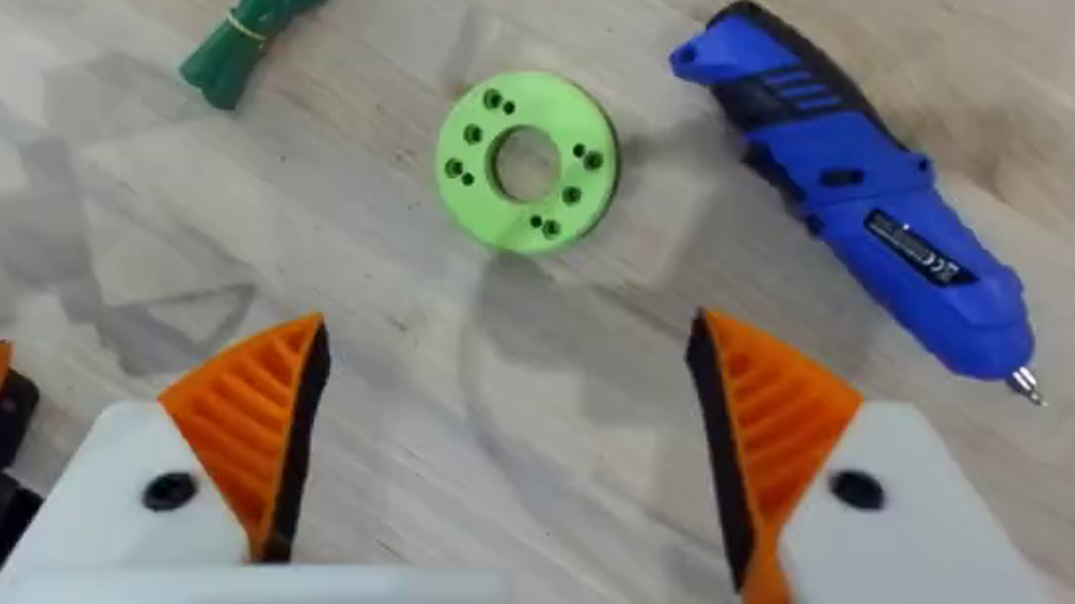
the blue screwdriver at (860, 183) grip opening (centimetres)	5
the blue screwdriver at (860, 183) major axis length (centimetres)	20
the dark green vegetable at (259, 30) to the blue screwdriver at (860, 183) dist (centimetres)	30
